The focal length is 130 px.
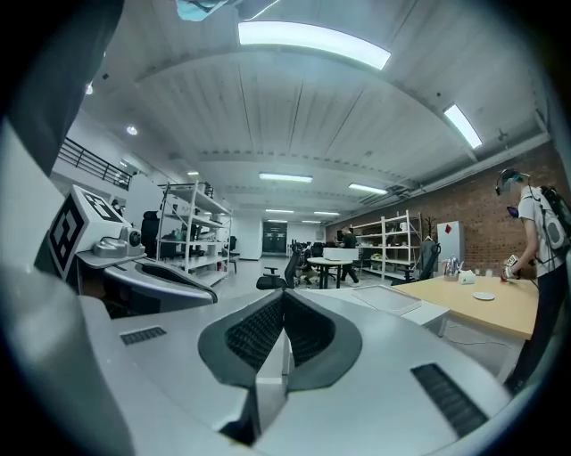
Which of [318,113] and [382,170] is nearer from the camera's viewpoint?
[318,113]

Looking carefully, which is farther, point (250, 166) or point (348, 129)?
point (250, 166)

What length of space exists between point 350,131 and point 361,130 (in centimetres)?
19.3

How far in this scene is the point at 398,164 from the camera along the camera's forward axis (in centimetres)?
241.5

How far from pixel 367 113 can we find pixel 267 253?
18.094 feet

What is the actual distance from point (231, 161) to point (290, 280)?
256.0cm

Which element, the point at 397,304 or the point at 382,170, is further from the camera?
the point at 382,170

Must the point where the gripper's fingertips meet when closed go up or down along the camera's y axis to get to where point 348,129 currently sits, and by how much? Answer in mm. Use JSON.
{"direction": "up", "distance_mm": 1595}

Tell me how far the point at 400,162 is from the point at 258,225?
512.3cm

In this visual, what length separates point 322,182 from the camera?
3.817 m

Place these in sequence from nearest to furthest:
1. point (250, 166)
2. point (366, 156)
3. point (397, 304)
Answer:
point (397, 304), point (366, 156), point (250, 166)

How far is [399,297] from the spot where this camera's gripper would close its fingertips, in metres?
0.929

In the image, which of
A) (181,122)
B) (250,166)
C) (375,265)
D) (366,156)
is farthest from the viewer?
(375,265)

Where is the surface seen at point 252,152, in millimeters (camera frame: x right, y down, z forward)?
(-704, -1512, 2571)

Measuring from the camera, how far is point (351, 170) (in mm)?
2784

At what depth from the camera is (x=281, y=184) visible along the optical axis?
4155 millimetres

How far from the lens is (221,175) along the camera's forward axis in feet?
11.651

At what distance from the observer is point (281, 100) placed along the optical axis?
1.387 metres

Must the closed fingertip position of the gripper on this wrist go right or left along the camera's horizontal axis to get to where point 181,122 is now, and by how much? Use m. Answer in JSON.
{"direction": "left", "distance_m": 1.700}

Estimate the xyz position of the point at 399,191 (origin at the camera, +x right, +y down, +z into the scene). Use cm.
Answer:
(343.6, -101.3, 333.1)

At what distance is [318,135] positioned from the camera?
202.8 cm

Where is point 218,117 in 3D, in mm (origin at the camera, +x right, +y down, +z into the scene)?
(-1032, -1652, 1602)

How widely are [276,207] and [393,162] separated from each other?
4.082 meters

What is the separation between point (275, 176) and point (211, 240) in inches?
82.26

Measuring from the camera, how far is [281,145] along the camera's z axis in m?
2.355

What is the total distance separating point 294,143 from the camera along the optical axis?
7.499 ft

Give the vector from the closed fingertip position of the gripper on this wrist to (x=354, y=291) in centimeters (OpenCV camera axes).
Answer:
(46.6, 39.2, 68.7)
